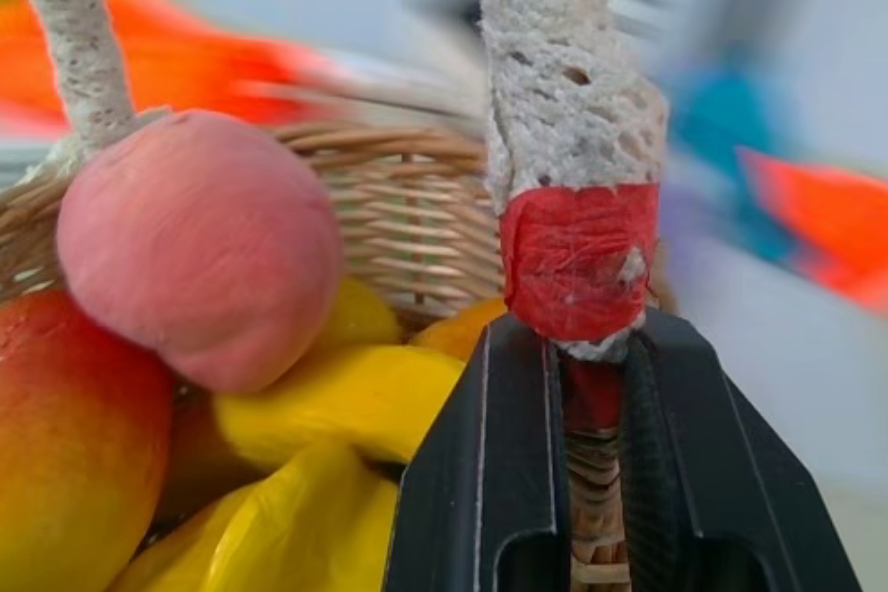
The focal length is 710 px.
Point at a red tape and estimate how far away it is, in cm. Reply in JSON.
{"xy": [571, 257], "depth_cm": 7.4}
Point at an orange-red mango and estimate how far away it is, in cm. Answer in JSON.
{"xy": [34, 460], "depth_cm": 14.0}
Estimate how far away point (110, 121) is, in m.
0.162
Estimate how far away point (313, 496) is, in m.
0.153
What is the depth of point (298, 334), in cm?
17.3
